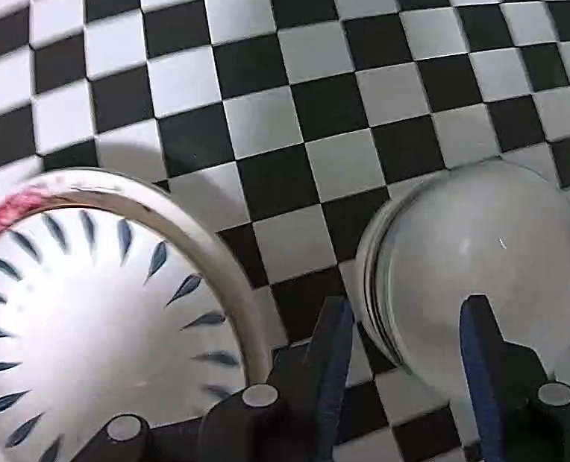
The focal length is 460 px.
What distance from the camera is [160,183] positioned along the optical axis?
26.4cm

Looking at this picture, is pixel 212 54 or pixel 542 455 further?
pixel 212 54

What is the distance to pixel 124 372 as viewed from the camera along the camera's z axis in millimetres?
239

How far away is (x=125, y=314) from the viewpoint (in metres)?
0.240

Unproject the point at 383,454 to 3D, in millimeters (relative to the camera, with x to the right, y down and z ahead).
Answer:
(55, 143, 262)

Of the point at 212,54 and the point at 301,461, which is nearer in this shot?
the point at 301,461

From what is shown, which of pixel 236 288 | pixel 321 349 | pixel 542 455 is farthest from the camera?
pixel 236 288

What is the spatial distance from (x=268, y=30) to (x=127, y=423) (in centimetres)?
25.4

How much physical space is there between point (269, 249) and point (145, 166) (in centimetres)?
8.9

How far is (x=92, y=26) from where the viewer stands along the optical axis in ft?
0.866

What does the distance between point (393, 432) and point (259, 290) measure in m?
0.121

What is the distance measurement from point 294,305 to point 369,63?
15.8 cm

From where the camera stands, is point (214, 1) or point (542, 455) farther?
point (214, 1)

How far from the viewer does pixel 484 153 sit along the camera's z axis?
276 mm

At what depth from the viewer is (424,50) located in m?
0.277

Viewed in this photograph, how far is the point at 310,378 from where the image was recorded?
8.7 cm

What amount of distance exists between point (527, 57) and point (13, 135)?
364mm

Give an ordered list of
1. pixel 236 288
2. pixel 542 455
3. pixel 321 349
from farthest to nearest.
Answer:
pixel 236 288 → pixel 321 349 → pixel 542 455

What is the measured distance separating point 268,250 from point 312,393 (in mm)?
187

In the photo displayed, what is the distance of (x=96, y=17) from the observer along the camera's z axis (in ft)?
0.866

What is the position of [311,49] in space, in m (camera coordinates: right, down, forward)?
(0.013, -0.113, 0.273)

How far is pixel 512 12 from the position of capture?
28.3 cm

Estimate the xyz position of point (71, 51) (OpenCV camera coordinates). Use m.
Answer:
(-0.147, -0.110, 0.263)
